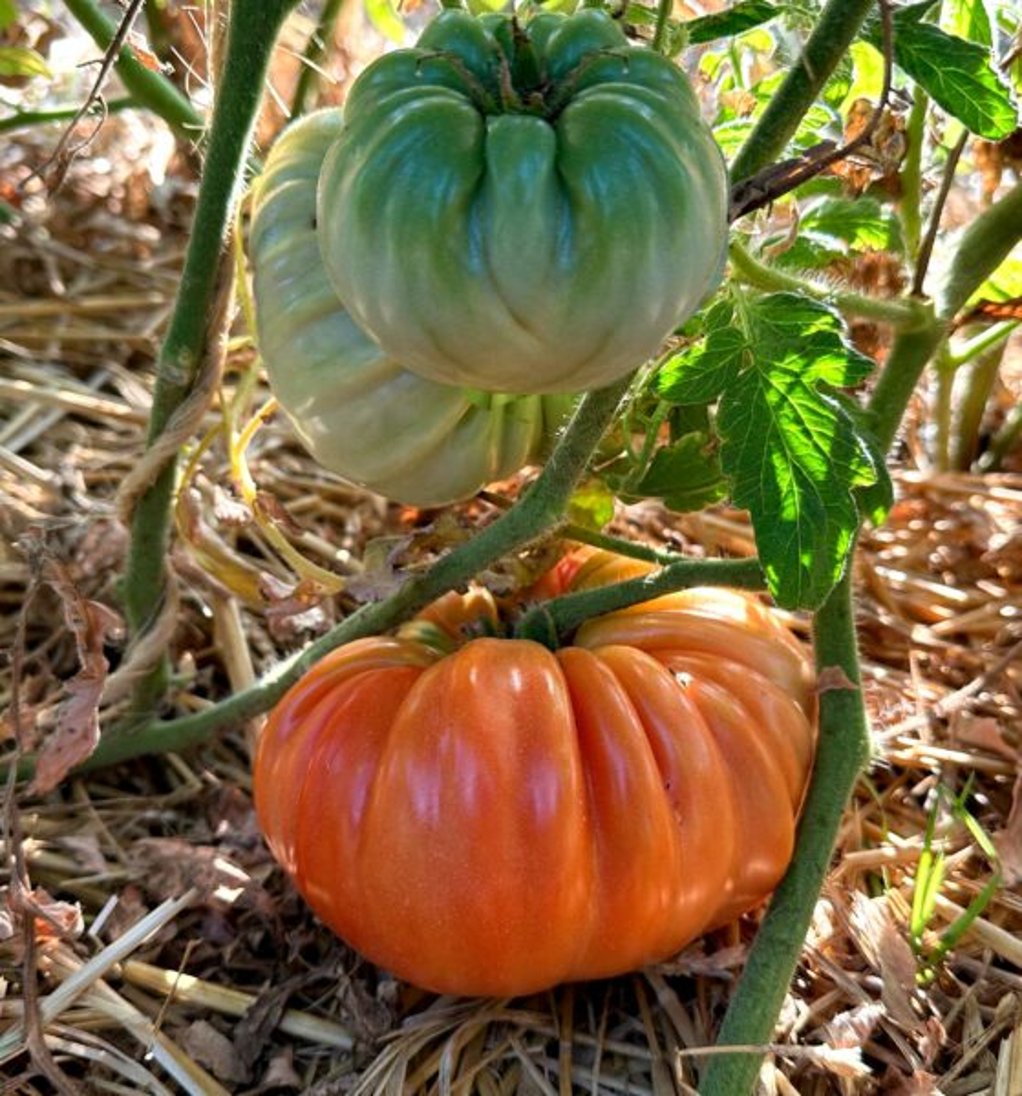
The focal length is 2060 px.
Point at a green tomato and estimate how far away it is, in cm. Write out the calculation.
Location: (523, 203)
Opposite edges: (319, 203), (724, 200)
Size in pixels = √((724 − 319)² + (203 − 200)²) = 405 px
Actual size ≈ 7.7 cm
Depth = focal length × actual size / size in pixels = 2060 × 7.7 / 405 = 39.2 cm
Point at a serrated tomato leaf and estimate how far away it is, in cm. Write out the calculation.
Location: (788, 435)
Opposite edges: (755, 300), (825, 596)
Size in pixels = √((825 − 755)² + (596 − 300)²) = 304 px
Actual size ≈ 6.5 cm
Depth = focal length × actual size / size in pixels = 2060 × 6.5 / 304 = 44.0 cm
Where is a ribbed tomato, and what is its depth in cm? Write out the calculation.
Location: (540, 793)
Opposite edges: (271, 843), (809, 744)
Size in pixels = √((809 − 271)² + (843 − 744)²) = 547 px
Actual size ≈ 12.9 cm
Depth = focal length × actual size / size in pixels = 2060 × 12.9 / 547 = 48.6 cm
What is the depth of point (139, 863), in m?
0.558
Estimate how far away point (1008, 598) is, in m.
0.668
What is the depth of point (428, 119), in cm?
39.4
